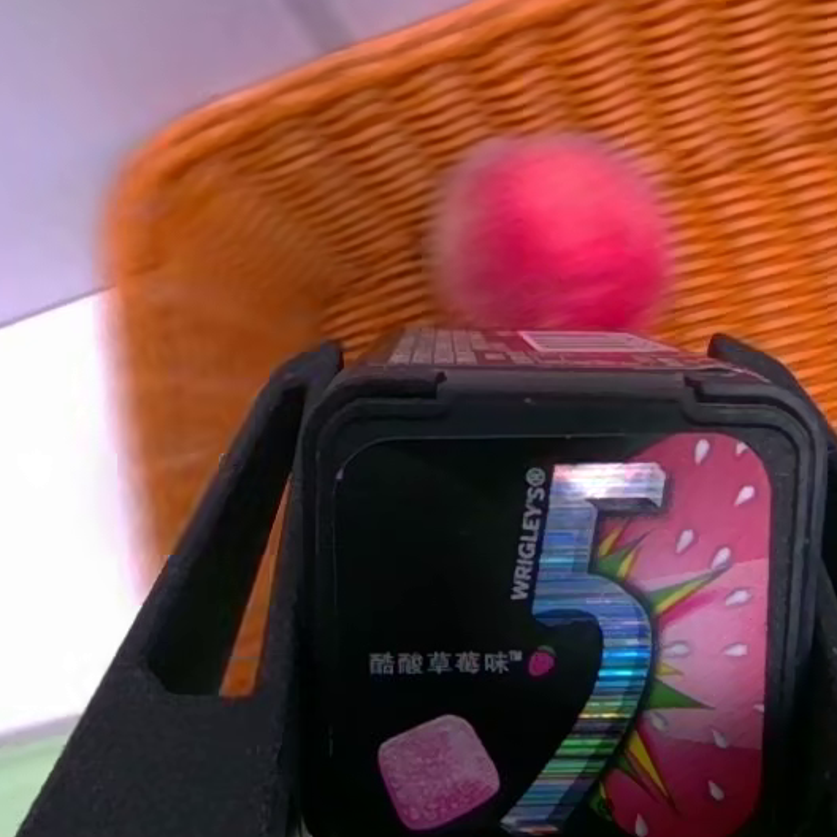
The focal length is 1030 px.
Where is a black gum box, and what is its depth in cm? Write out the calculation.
Location: (558, 481)
Edges: (307, 604), (812, 626)
Apparent size = √((812 − 307)² + (626 − 604)²) = 505 px
Real size ≈ 3.8 cm
Distance from the camera = focal length × real size ÷ apparent size = 1030 × 3.8 ÷ 505 = 7.8 cm
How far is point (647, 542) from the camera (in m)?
0.08
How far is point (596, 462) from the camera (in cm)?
7.6
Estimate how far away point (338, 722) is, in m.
0.08
